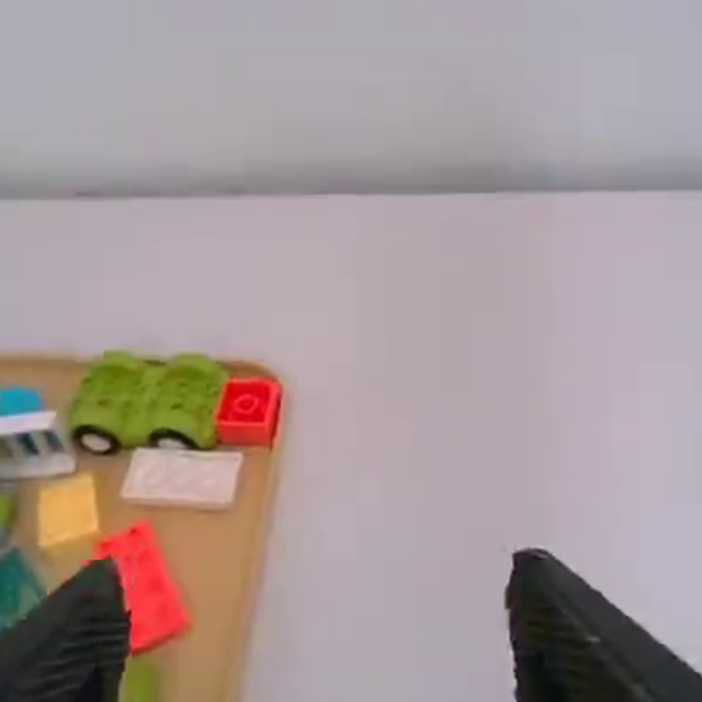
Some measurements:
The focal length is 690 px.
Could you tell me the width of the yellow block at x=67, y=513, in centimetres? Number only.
3.3
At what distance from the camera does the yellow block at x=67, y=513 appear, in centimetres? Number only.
37.3
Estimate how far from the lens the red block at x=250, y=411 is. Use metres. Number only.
0.400
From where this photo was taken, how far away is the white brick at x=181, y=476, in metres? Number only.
0.387
